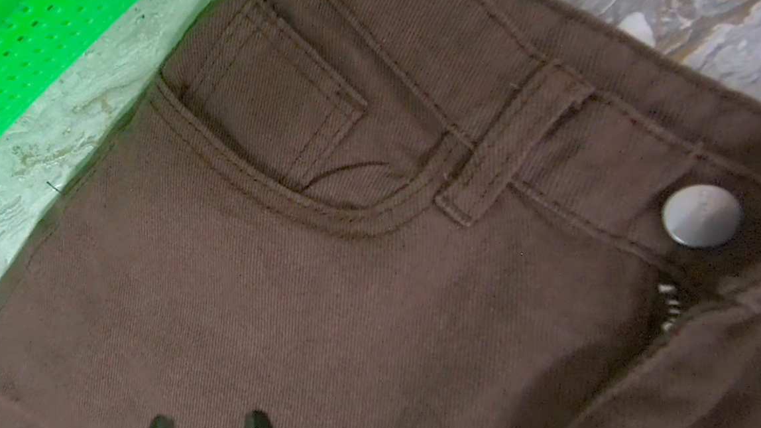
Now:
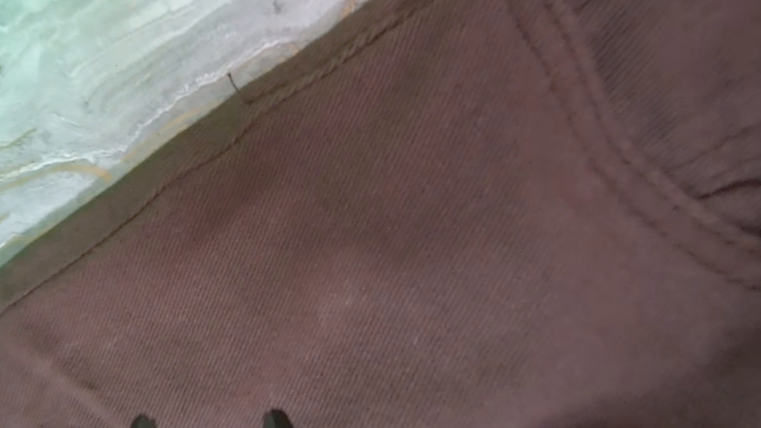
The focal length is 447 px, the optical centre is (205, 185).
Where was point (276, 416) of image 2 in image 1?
on the gripper
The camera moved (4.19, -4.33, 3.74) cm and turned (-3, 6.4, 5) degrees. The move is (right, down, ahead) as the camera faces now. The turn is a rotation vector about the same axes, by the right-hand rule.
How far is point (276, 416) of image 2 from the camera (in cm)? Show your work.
In image 1: it moves with the camera, so can't triangulate
Depth by eye ≈ 9.0 cm
